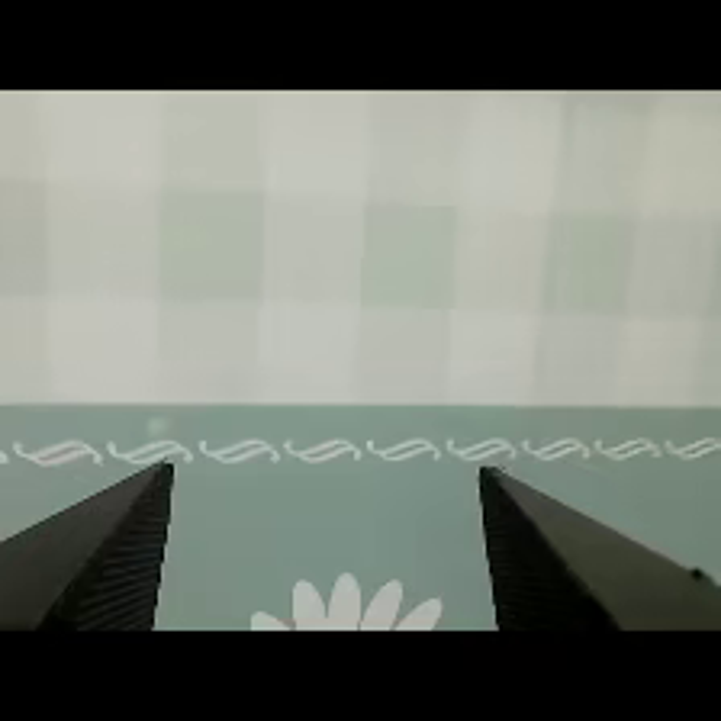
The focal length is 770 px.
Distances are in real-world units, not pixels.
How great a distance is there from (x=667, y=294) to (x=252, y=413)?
0.606 feet

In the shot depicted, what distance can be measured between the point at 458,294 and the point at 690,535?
0.536 feet

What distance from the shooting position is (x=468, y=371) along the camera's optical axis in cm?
32.2

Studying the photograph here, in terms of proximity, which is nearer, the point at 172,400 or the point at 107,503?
the point at 107,503

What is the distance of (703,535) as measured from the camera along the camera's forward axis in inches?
14.18

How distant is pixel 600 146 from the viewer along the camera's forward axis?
0.315 meters

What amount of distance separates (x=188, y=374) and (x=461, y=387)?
11.2 cm

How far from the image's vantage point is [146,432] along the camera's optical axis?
0.301 m

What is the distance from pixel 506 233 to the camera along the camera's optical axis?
0.313m

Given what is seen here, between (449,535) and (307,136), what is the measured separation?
0.176m

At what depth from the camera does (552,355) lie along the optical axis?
32.8cm

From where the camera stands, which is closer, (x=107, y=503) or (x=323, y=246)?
(x=107, y=503)

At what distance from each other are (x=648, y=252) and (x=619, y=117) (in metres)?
0.057

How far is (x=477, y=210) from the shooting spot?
0.309 m

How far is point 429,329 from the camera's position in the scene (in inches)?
12.42

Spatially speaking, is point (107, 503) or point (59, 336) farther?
point (59, 336)

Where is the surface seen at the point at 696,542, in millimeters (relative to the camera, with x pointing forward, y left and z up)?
(360, -168, -79)

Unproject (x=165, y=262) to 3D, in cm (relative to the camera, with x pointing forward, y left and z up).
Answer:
(29.0, 6.4, 4.2)

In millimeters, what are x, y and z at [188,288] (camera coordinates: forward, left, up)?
(293, 56, 32)

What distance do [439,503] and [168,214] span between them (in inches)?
6.41

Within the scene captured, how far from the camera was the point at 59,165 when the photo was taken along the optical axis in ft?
0.904
